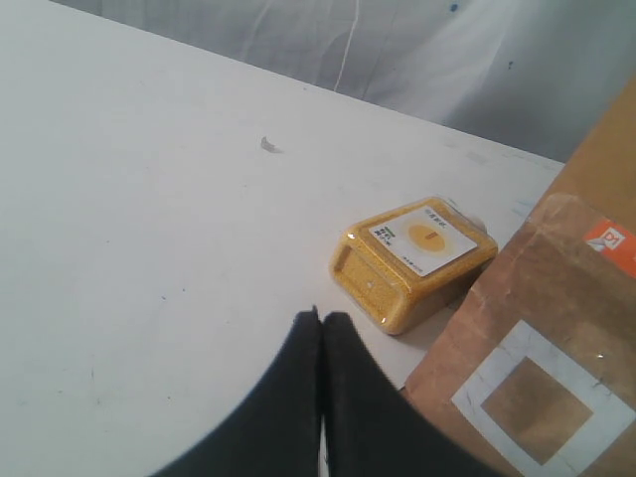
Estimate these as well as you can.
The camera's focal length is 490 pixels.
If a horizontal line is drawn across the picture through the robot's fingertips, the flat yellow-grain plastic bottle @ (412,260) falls above it.
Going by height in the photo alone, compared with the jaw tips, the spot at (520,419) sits lower.
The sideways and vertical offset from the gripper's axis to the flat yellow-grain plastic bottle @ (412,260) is 7.2 centimetres to the right and 9.1 centimetres down.
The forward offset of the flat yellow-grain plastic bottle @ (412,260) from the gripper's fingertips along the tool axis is 23.6 centimetres.
